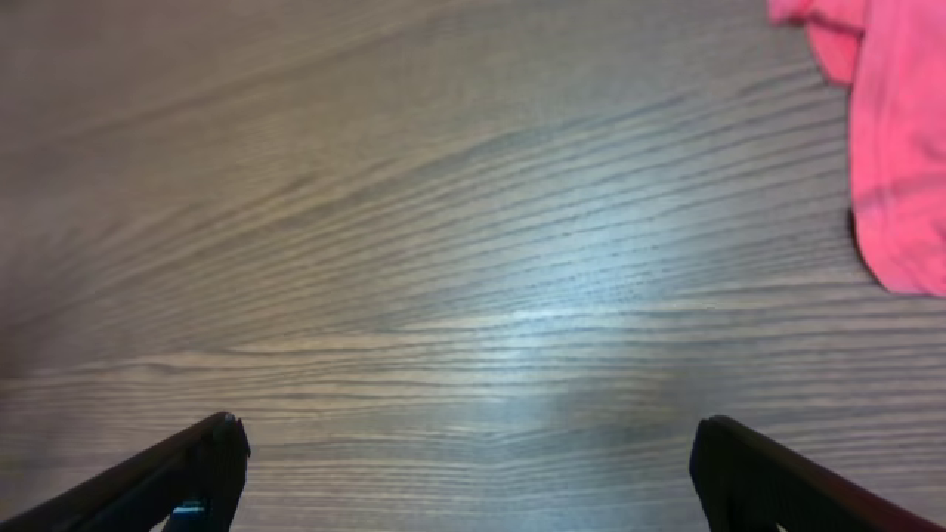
Operator: If we only count the gripper's forward direction, how far is the coral-red garment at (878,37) from the fingertips?
Robot: 21.3 cm
Operator: What's the planar correction from the current tool axis to the coral-red garment?
Robot: right: 21.9 cm, up: 7.6 cm
